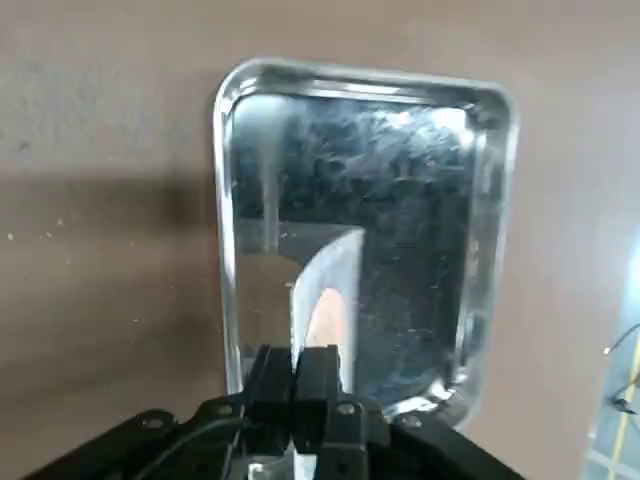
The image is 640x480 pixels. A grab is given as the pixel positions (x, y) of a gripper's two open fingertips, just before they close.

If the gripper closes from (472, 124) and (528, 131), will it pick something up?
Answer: No

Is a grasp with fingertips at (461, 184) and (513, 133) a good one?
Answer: Yes

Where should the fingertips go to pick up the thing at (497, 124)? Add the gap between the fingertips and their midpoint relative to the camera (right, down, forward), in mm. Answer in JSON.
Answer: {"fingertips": [[455, 210], [510, 215]], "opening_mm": 59, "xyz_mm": [122, -24, 292]}

